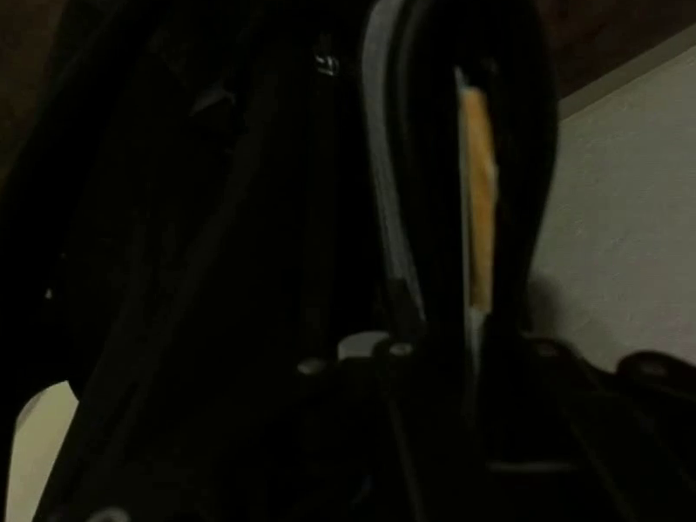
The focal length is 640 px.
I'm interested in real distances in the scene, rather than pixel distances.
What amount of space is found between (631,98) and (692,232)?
0.444 ft

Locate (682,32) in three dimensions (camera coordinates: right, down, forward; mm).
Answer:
(203, -139, 400)

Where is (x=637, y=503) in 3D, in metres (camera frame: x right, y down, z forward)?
(0.035, 0.030, 0.079)

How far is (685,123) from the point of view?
0.376 metres

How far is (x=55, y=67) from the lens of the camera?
45.4cm

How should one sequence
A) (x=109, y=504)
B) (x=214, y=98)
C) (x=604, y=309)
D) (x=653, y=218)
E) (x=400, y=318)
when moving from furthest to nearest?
(x=653, y=218)
(x=604, y=309)
(x=214, y=98)
(x=400, y=318)
(x=109, y=504)

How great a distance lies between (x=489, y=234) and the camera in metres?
0.139

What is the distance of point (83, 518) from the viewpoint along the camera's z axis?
8.0 centimetres

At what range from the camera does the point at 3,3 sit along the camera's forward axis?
1.513 feet

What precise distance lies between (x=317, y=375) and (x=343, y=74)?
181 millimetres

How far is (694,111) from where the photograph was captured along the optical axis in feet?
1.238

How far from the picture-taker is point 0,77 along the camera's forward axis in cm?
49.8

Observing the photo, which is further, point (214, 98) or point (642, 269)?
point (642, 269)

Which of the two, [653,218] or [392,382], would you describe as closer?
[392,382]

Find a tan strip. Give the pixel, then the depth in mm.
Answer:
(481, 193), 138 mm

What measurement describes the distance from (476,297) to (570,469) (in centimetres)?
5.2

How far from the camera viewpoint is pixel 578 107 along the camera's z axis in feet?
1.433

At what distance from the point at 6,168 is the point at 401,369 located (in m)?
0.538
